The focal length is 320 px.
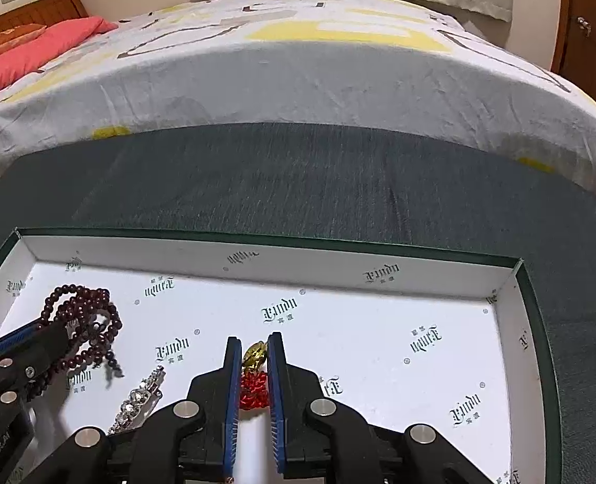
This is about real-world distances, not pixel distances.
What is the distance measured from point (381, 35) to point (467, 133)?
16.4 cm

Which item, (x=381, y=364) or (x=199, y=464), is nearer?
(x=199, y=464)

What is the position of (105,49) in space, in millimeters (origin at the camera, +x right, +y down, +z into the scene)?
(-444, -486, 576)

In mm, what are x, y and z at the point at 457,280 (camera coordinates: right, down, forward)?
(86, 19, 157)

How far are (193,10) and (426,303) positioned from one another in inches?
51.62

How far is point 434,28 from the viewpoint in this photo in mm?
497

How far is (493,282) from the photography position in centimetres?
15.4

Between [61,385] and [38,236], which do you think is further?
[38,236]

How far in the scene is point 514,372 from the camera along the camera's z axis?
0.127m

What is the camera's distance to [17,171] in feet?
1.152

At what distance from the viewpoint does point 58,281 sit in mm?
178

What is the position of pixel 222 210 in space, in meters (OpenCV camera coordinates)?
(-0.060, -0.026, 0.254)

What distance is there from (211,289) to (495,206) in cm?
24.7

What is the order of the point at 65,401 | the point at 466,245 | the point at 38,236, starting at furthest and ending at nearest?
the point at 466,245 → the point at 38,236 → the point at 65,401

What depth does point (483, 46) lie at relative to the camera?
1.387 ft

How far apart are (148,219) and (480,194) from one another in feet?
0.971

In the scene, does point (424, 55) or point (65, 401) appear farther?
point (424, 55)

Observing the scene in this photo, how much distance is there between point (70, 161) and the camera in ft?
1.121

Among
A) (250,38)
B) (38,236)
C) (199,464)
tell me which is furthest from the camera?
(250,38)

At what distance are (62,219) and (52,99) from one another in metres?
0.296

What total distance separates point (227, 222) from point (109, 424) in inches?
6.60

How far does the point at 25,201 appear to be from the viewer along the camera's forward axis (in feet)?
0.926

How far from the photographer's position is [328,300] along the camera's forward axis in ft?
0.551
